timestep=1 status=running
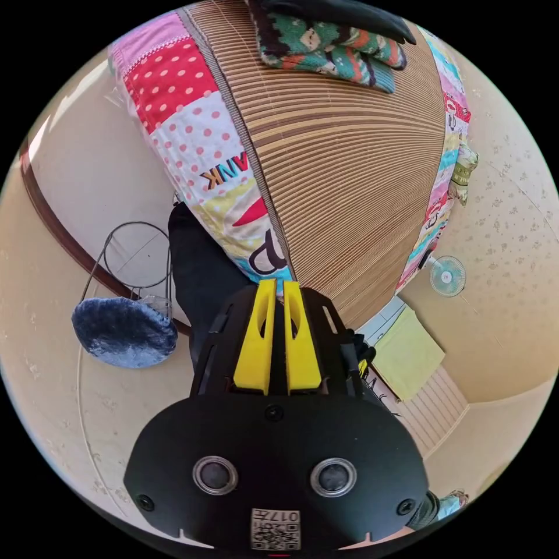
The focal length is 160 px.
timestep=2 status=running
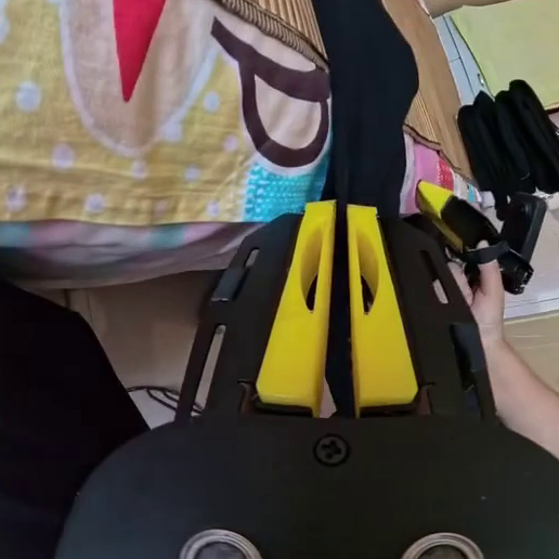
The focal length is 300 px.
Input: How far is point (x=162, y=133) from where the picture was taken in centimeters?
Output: 10.9 cm
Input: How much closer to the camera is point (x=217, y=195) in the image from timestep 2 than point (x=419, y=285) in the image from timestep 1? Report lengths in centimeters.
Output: 125.8 cm
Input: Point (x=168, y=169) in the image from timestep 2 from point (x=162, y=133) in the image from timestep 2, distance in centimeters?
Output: 1.6 cm
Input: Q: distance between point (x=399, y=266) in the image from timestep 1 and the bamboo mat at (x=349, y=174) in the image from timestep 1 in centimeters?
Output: 79.5 cm
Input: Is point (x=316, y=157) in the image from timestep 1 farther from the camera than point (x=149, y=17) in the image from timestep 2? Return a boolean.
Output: True
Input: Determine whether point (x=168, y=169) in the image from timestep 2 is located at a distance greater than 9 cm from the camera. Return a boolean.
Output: True
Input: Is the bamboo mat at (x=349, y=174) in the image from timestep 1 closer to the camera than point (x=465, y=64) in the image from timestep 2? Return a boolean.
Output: True
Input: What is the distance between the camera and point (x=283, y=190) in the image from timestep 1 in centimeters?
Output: 22.6 cm
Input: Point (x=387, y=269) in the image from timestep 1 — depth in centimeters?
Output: 73.0 cm
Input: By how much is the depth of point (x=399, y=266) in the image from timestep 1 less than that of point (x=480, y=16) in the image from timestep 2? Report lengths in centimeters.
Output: 29.8 cm
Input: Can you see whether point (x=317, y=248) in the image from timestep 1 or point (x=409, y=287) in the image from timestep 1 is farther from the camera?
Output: Point (x=409, y=287) in the image from timestep 1
